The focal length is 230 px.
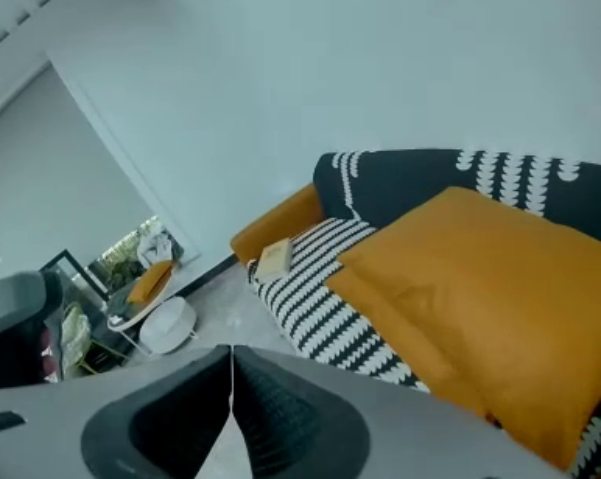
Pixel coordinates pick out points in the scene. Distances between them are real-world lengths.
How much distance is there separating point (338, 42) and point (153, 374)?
0.980 meters

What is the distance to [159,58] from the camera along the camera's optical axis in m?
1.289

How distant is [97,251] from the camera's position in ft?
5.173

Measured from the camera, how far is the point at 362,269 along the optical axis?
523 millimetres

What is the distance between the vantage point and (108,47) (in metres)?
1.079

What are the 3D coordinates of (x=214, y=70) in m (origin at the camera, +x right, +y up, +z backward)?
(-0.565, 1.255, -1.414)

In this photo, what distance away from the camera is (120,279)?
5.635 ft

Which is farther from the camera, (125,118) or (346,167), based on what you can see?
(125,118)

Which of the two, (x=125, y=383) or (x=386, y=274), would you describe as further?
(x=386, y=274)

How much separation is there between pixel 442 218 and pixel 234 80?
155.9 cm

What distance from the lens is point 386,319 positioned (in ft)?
1.710

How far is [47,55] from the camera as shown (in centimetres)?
84.4

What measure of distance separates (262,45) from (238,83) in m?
0.461

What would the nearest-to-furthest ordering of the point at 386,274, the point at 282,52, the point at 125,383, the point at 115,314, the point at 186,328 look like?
the point at 125,383, the point at 386,274, the point at 282,52, the point at 115,314, the point at 186,328

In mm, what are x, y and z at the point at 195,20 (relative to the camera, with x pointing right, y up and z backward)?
(-619, 1540, -1151)

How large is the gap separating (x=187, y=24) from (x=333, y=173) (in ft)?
5.157

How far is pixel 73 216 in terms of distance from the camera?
1.403 m
